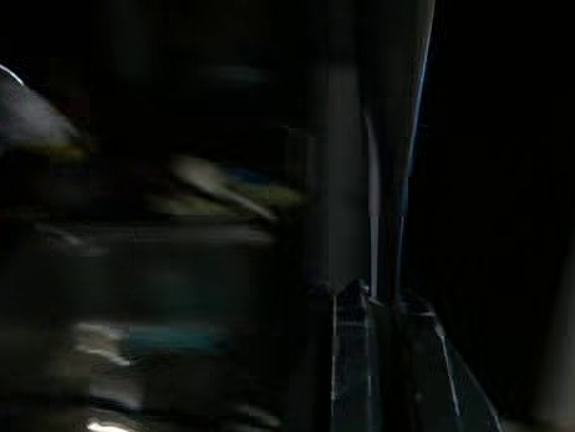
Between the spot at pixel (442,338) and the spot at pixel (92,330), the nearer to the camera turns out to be the spot at pixel (442,338).
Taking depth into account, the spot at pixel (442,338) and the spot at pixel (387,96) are 0.045 m apart.
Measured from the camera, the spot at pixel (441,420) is 0.068 m away.
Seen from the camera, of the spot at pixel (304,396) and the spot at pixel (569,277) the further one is the spot at pixel (569,277).
